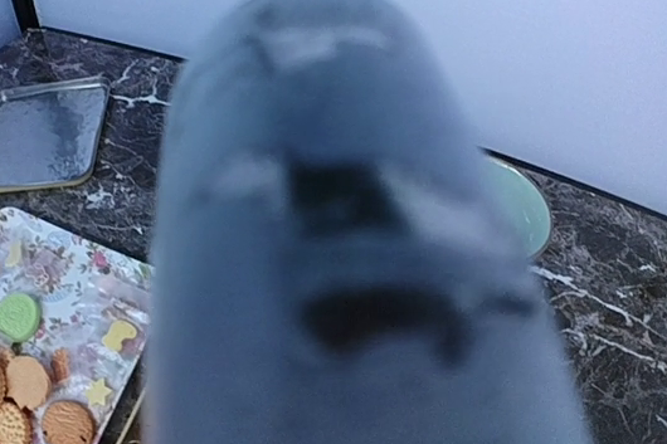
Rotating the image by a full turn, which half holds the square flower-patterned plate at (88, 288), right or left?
left
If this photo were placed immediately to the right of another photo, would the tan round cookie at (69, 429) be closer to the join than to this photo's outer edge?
yes
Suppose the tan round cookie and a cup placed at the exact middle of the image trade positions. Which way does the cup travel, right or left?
left
